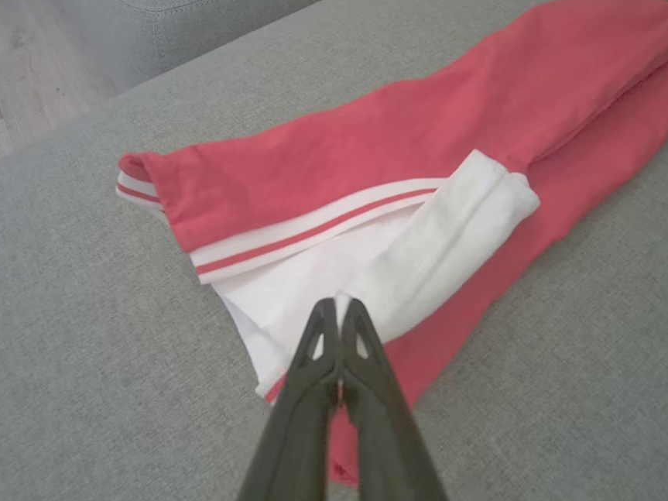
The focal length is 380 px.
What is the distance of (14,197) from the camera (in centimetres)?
24.8

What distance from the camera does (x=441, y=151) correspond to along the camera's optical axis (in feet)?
0.65

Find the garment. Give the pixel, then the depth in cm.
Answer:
[462,128], 20.3 cm

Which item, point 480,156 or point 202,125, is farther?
point 202,125

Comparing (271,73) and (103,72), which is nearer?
(271,73)

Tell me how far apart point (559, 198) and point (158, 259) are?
21.1 cm

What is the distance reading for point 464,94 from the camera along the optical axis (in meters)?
0.22

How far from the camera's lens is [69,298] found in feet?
0.64

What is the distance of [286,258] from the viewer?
17.2cm

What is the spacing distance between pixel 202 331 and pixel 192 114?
166mm

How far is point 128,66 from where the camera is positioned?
0.51 metres

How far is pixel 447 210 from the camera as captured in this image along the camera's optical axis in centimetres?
15.7

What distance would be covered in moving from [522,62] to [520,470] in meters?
0.22

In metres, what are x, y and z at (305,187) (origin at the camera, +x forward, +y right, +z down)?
(0.187, -0.014, -0.030)

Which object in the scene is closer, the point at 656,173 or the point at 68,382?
the point at 68,382

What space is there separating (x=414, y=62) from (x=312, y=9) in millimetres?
140

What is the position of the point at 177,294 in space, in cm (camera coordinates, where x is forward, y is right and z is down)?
(19.0, -7.9, 2.2)

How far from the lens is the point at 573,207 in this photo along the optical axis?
0.19m
